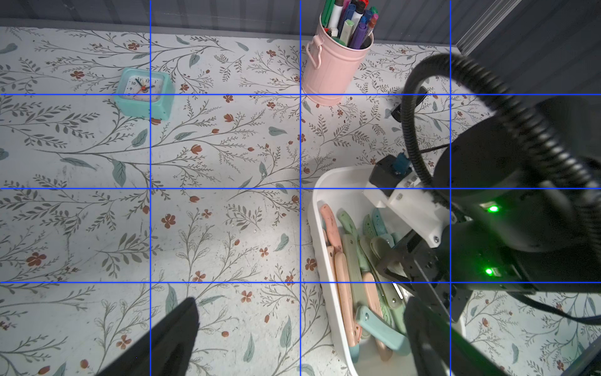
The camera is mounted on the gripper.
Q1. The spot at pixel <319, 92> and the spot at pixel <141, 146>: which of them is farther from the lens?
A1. spot at pixel <319, 92>

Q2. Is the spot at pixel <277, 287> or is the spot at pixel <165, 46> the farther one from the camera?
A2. spot at pixel <165, 46>

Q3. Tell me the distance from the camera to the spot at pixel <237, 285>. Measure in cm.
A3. 26.7

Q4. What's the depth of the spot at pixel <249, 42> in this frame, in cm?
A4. 42.7

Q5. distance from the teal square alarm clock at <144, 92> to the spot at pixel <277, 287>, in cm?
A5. 31.6

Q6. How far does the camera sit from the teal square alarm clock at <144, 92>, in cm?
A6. 29.8

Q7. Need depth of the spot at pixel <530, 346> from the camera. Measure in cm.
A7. 33.9

